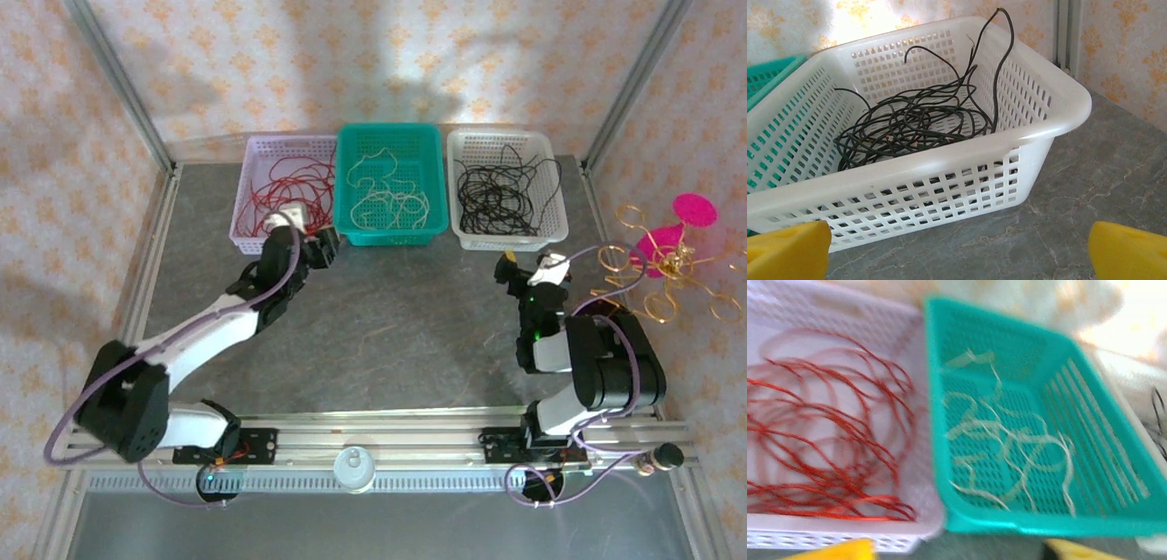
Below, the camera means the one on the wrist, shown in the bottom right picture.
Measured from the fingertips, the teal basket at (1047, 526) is 5.7 inches away.
